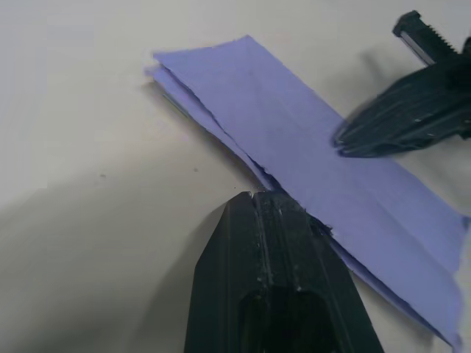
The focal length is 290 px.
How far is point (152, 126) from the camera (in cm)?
10.7
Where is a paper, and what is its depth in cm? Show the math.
Position in the image: (396, 231)
Endpoints: (181, 51), (456, 285)
Apparent size = √((456 - 181)² + (285 - 51)²) = 361 px
Actual size ≈ 14.3 cm
Distance = focal length · actual size / apparent size = 290 · 14.3 / 361 = 11.5 cm
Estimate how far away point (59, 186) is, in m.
0.089
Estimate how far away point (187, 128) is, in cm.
10.9
